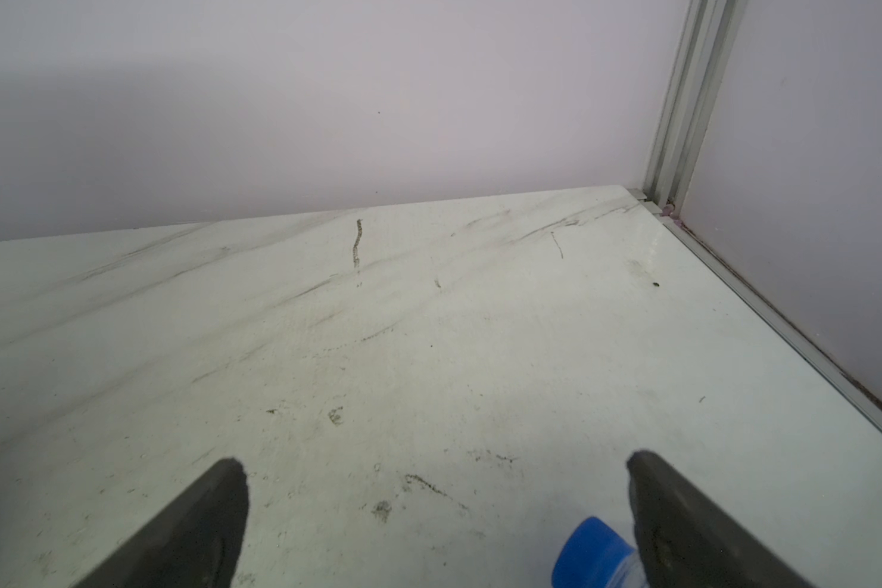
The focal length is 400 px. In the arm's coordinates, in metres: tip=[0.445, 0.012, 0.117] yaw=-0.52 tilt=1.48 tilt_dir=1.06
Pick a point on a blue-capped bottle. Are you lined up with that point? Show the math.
Blue-capped bottle: pixel (599, 580)
Spot straight below the gripper: below the image
Gap right in the image ≈ 0.056 m
Gap up in the image ≈ 0.007 m
Image right, in the arm's axes = (cos(yaw), sin(yaw)) = (cos(-0.52), sin(-0.52)) = (0.868, -0.497)
Image up, in the arm's axes = (-sin(yaw), cos(yaw)) = (0.497, 0.868)
Move = gap right × image right + gap up × image up = 0.056 × (0.868, -0.497) + 0.007 × (0.497, 0.868) = (0.052, -0.022) m
Goal = tip + move = (0.445, 0.012) + (0.052, -0.022) = (0.497, -0.010) m
Length of the move = √(0.052² + (-0.022)²) = 0.056 m
Lined up (within 0.02 m)? 0.056 ≥ 0.02, so no
